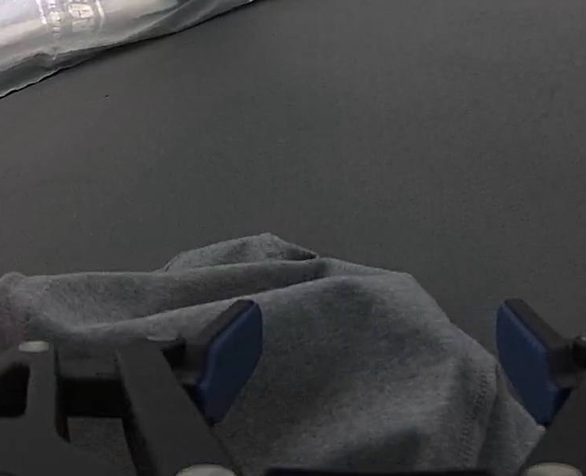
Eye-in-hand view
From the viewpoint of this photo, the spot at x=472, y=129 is 33.6 cm away.
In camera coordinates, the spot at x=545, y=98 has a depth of 33.1 cm.
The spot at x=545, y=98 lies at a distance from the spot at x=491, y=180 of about 7.2 cm.
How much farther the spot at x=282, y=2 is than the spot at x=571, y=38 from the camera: 14.9 cm.
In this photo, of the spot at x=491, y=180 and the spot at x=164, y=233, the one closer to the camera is the spot at x=491, y=180.
